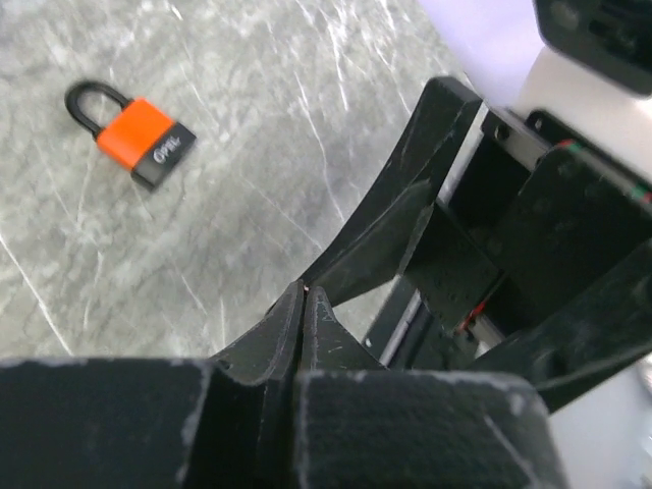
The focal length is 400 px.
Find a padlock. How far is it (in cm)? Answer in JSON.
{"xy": [144, 140], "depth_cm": 24.2}
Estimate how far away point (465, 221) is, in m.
0.172
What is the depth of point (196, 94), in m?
0.287
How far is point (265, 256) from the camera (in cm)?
30.0
